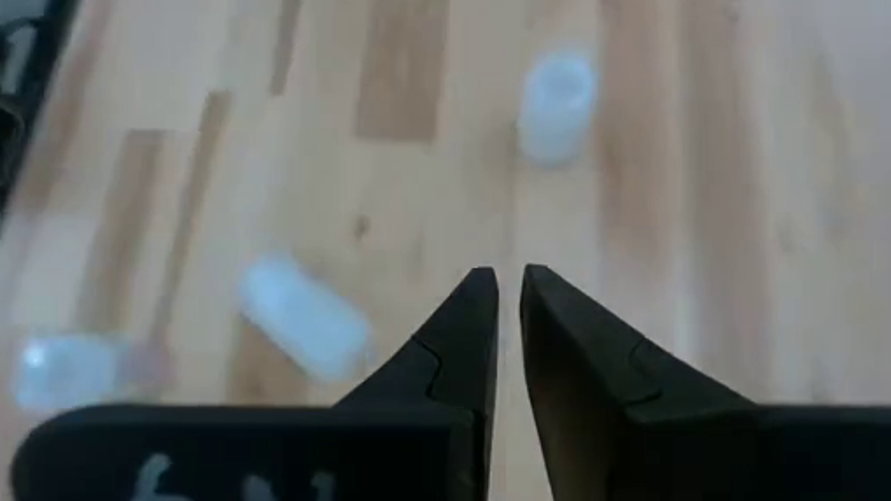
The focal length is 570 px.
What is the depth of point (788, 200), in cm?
28.9
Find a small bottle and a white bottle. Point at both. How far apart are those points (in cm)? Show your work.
Small bottle: pixel (561, 88), depth ≈ 25.2 cm
White bottle: pixel (312, 323), depth ≈ 25.3 cm
Difference across the image ≈ 15.2 cm
Depth difference = 25.3 - 25.2 = 0.1 cm
Straight-line distance = sqrt(difference across the image^2 + depth difference^2) = sqrt(15.2^2 + 0.1^2) = 15.2 cm
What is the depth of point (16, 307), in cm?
29.4
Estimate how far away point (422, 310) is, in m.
0.28
